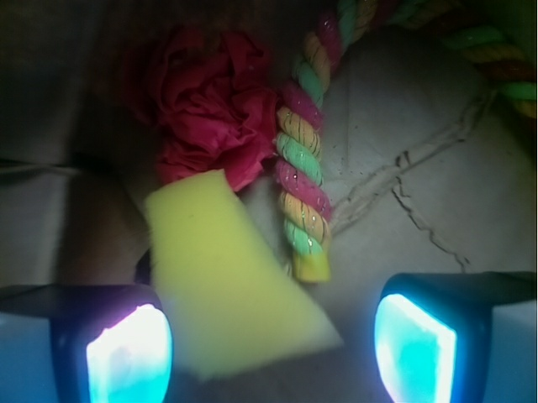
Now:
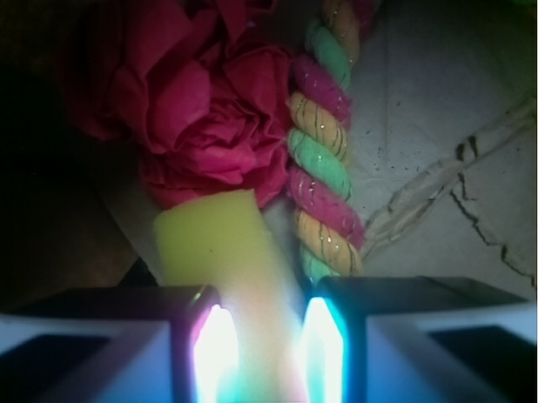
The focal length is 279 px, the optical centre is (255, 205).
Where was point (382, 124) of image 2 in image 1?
[344, 141]
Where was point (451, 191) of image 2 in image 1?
[392, 189]
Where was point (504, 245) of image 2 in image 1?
[431, 230]
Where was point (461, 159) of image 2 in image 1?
[399, 165]
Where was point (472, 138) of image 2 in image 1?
[406, 151]
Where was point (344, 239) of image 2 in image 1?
[318, 213]
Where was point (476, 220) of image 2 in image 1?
[410, 211]
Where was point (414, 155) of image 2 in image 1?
[366, 164]
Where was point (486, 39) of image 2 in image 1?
[421, 81]
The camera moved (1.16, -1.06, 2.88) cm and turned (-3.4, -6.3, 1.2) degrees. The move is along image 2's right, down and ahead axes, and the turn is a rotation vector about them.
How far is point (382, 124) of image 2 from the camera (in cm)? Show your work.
Match in image 1: (344, 141)
Lens distortion: small
Corrected for the turn = (344, 141) rotated by (3.4, 6.3, -1.2) degrees = (379, 118)
Parallax in y = 118 - 124 = -6 px, too small to triangulate
Estimated depth: about 8.9 cm
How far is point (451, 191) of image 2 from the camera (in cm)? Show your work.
Match in image 1: (392, 189)
Lens distortion: too large to triangulate
Estimated depth: about 8.4 cm
